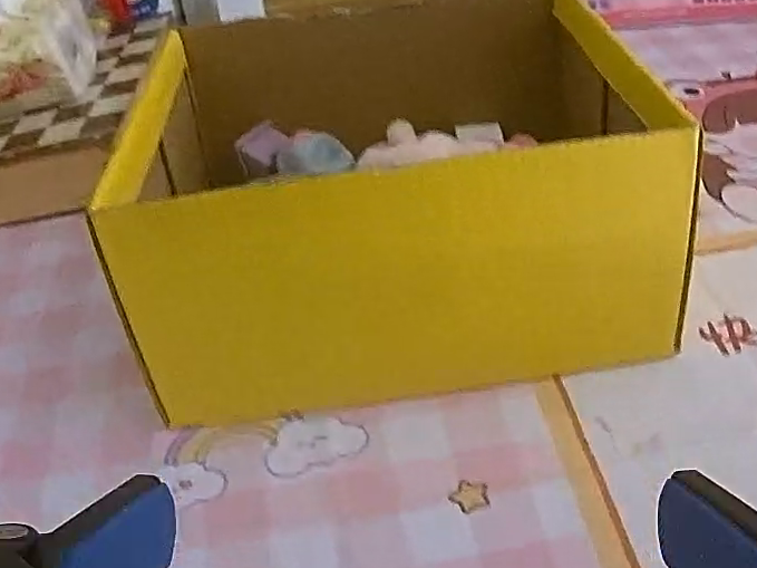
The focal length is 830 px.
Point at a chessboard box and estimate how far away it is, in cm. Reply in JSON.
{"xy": [17, 170], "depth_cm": 51.7}
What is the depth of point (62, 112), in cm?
56.7
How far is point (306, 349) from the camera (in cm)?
34.9
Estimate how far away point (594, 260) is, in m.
0.34
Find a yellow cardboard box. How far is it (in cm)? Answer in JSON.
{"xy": [346, 290], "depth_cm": 33.2}
